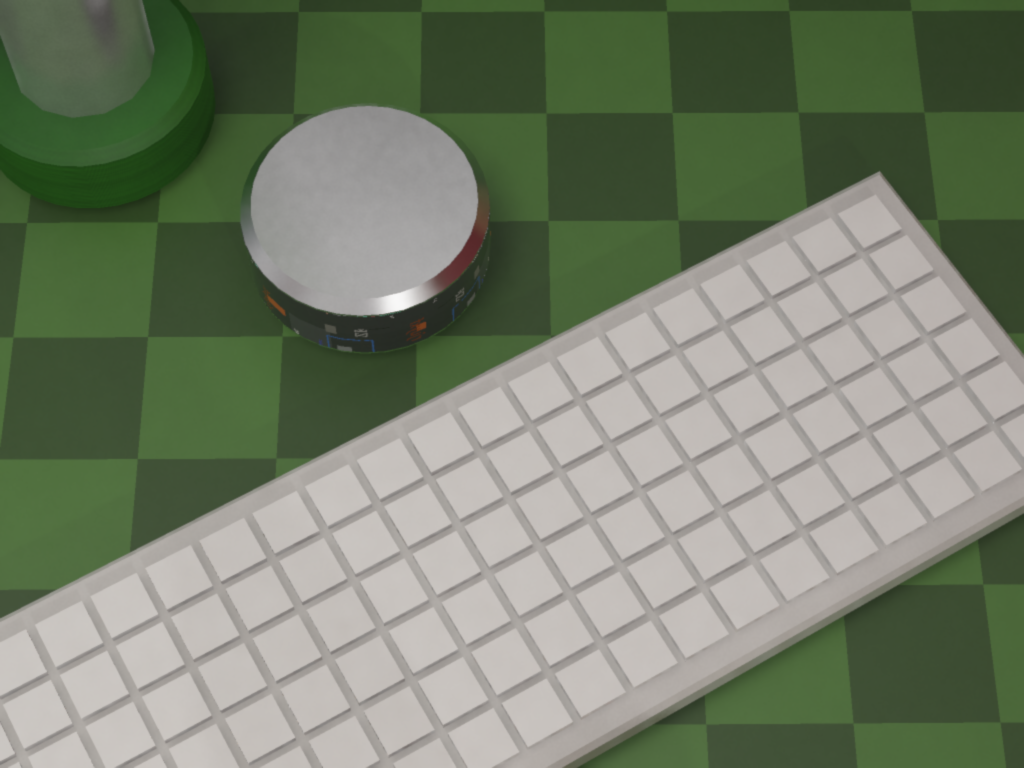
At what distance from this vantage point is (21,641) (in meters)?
0.617

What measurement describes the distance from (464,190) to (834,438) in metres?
0.150

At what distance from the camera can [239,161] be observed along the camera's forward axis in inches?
28.29

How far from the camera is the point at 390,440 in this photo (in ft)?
2.142

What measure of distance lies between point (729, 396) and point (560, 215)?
99 mm

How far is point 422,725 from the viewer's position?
60.6 cm

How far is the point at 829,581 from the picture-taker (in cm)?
63.1

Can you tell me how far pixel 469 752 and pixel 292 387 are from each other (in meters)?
0.148

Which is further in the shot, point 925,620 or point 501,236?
point 501,236

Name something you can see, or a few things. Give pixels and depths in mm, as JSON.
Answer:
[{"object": "can", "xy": [366, 227], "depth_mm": 665}]

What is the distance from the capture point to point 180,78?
69.3cm

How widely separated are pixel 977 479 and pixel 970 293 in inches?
2.82

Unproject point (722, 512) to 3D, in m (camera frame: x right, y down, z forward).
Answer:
(0.068, 0.042, 0.642)

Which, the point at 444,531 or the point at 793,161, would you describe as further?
the point at 793,161

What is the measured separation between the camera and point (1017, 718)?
626 mm

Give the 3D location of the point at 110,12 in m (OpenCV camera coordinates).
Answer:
(-0.131, -0.121, 0.647)

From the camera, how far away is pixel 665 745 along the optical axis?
621mm

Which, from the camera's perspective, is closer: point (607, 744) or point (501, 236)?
point (607, 744)
